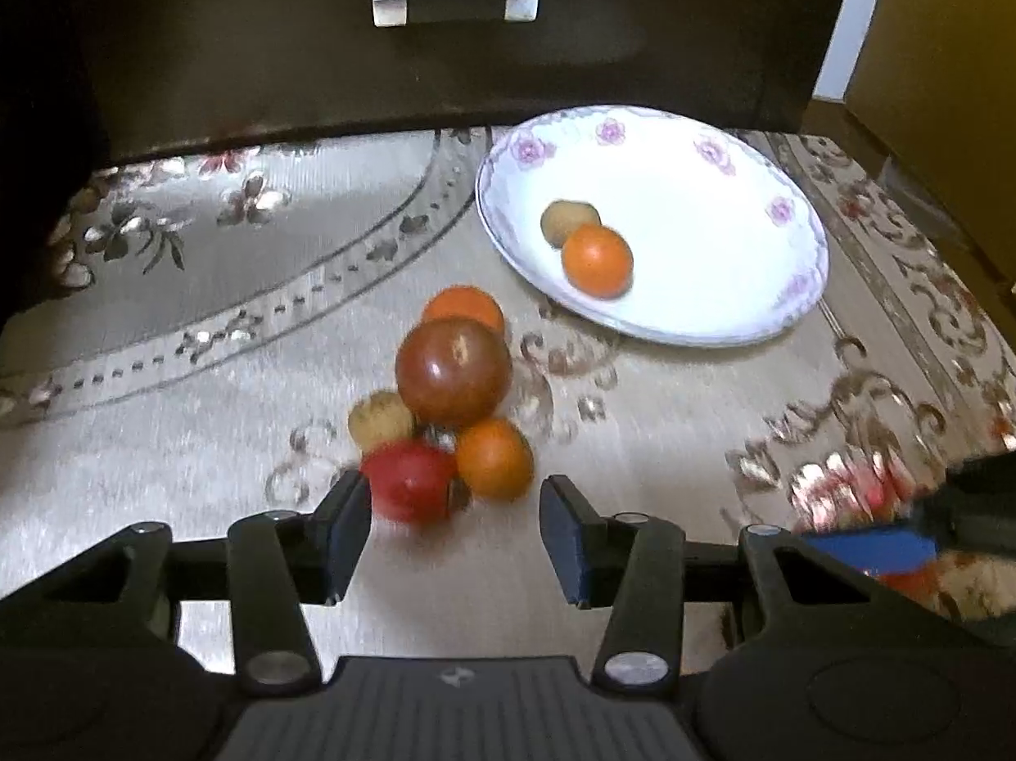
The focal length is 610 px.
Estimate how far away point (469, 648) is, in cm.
18.2
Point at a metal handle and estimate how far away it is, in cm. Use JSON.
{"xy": [455, 1], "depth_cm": 28.4}
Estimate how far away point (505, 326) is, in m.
0.27
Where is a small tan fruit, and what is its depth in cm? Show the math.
Location: (379, 422)
Edges: (350, 435), (407, 407)
Apparent size = √((407 − 350)² + (435 − 407)²) = 64 px
Physical size ≈ 2.3 cm
Depth = focal length × physical size / apparent size = 610 × 2.3 / 64 = 21.9 cm
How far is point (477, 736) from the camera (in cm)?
4.7
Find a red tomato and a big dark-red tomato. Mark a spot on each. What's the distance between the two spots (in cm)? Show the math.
Red tomato: pixel (410, 482), depth ≈ 19.7 cm
Big dark-red tomato: pixel (453, 373), depth ≈ 20.3 cm
Offset across the image ≈ 3.8 cm
Depth offset = 20.3 − 19.7 = 0.6 cm
Straight-line distance = √(offset across the image² + depth offset²) = √(3.8² + 0.6²) = 3.8 cm
